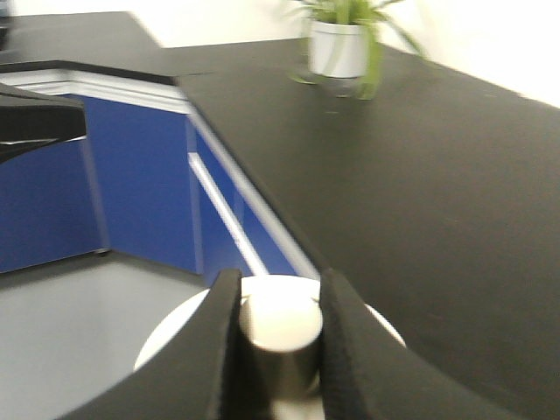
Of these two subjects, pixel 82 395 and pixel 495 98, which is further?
pixel 82 395

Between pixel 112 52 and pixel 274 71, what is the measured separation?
47.5 centimetres

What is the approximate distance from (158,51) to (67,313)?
0.85 meters

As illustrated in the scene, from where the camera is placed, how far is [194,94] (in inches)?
38.77

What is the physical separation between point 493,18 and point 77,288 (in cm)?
145.7

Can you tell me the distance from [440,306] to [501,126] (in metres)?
0.56

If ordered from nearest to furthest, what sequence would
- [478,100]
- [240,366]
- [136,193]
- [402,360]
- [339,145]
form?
1. [402,360]
2. [240,366]
3. [339,145]
4. [478,100]
5. [136,193]

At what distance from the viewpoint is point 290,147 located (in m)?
0.77

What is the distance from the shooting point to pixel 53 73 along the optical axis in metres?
1.21

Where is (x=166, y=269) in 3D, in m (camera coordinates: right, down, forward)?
(-0.402, 0.261, 1.545)

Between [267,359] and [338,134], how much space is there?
75.7 cm

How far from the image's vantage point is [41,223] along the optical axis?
1.43 m

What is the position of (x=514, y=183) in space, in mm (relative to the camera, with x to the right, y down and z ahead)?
(373, -21, 703)

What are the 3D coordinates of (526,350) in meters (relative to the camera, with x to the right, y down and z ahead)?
(0.239, 0.150, 0.428)

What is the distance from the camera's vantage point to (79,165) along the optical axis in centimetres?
138.1

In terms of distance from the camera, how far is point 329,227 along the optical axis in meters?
0.57

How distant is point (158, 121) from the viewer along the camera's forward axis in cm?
117.6

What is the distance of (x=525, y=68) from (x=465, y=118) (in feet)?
0.89

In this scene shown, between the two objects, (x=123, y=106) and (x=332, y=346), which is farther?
(x=123, y=106)

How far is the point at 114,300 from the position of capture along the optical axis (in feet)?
4.62

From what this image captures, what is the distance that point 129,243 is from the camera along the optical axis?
1507mm

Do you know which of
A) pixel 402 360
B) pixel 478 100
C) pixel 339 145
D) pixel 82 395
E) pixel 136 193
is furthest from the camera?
pixel 136 193

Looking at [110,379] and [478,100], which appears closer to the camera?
[478,100]
